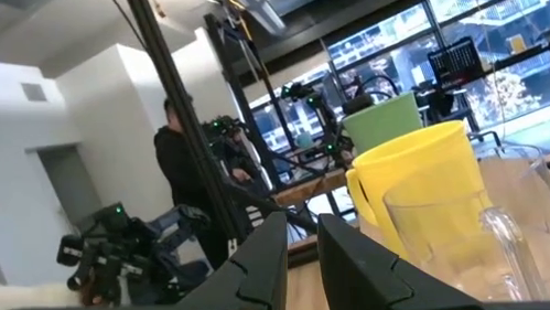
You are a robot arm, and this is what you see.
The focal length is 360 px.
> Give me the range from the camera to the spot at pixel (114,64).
approximately 3.93 m
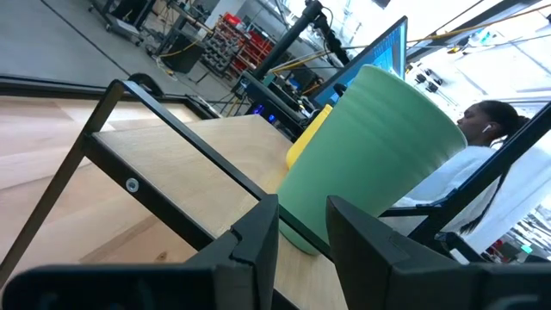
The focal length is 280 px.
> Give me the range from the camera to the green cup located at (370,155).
approximately 0.17 m
